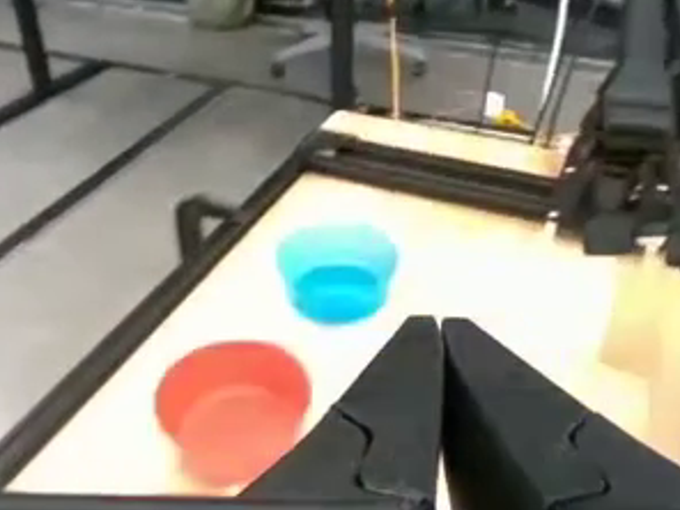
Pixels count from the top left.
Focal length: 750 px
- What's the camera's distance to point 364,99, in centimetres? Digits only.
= 293.0
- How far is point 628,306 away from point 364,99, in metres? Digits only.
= 2.318
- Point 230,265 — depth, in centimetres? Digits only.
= 77.2
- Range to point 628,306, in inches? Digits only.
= 28.3
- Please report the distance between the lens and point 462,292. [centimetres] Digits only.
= 73.8
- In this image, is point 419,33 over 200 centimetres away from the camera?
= Yep.
